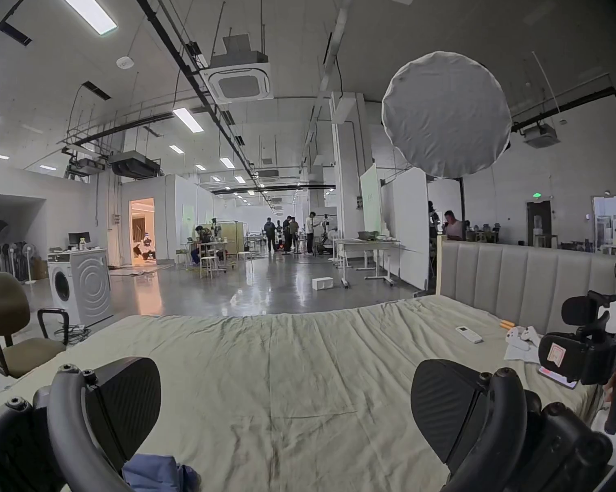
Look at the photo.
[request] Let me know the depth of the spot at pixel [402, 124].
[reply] 1.287 meters, roughly.
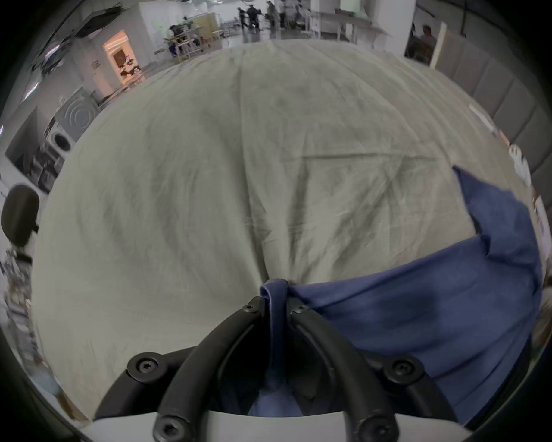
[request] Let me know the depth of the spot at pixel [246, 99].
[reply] 0.202 meters, roughly.
